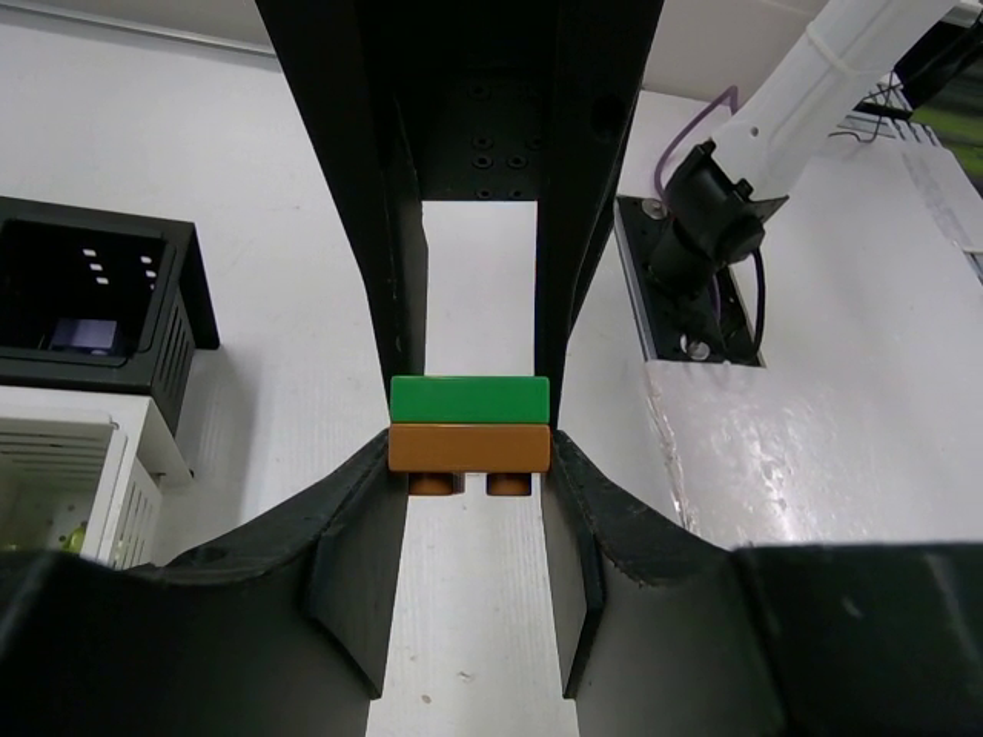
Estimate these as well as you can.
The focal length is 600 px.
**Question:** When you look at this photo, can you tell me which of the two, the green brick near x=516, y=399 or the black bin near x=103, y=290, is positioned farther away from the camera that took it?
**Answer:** The black bin, it's more distant.

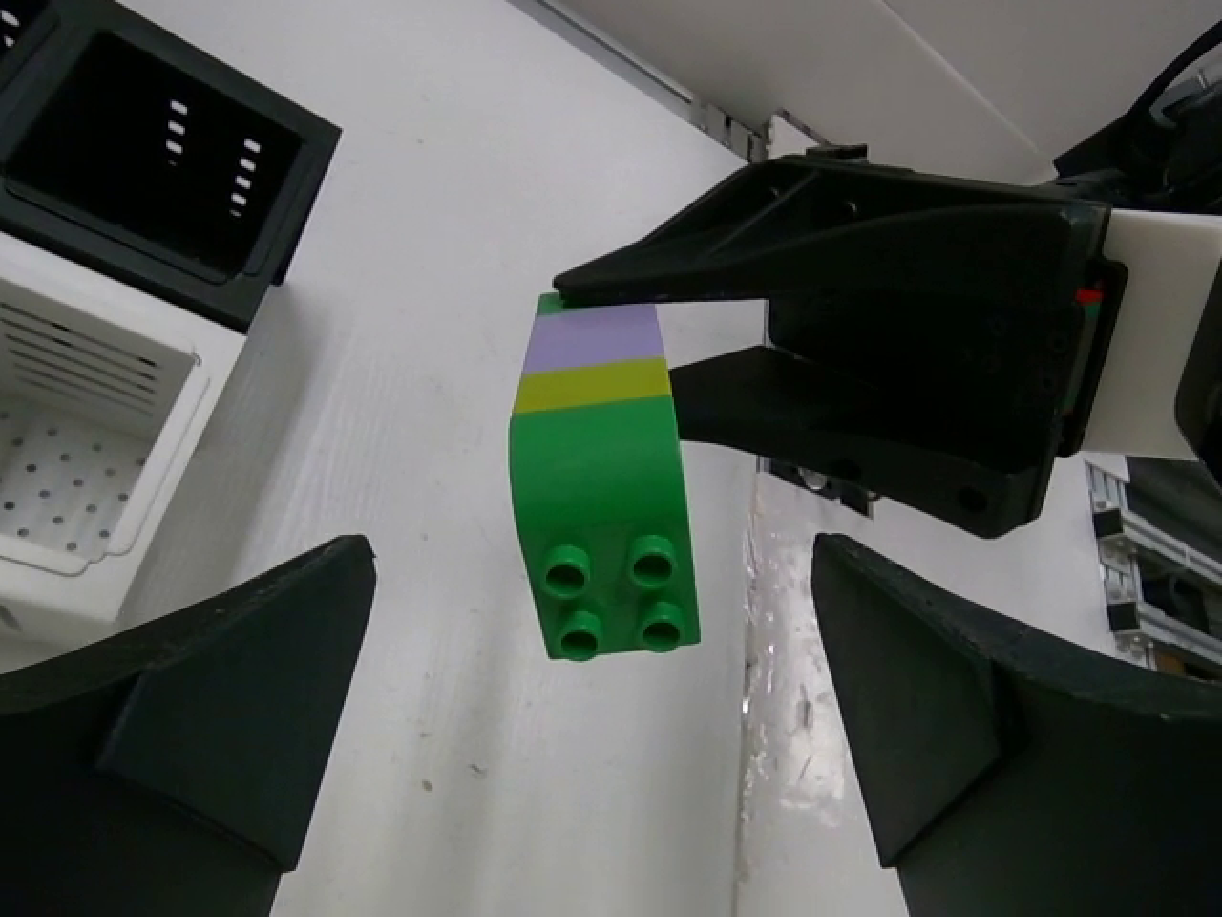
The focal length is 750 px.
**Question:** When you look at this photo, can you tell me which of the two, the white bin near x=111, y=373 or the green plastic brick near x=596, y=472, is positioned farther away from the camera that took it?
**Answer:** The white bin, it's more distant.

